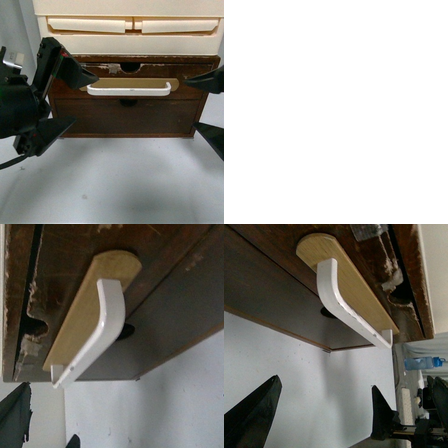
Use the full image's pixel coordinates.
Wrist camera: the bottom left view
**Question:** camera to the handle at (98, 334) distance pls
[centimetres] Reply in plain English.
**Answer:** Around 13.8 centimeters.

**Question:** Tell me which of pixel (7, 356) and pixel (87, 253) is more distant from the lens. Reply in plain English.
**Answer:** Pixel (7, 356).

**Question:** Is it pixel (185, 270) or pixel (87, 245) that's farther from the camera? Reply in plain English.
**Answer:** I'd go with pixel (185, 270).

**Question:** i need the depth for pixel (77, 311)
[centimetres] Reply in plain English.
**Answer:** Roughly 16.4 centimeters from the viewpoint.

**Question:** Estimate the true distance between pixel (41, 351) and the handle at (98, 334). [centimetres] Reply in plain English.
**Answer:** Somewhere around 11.0 centimeters.

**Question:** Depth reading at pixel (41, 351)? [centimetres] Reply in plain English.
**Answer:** About 22.9 centimeters.

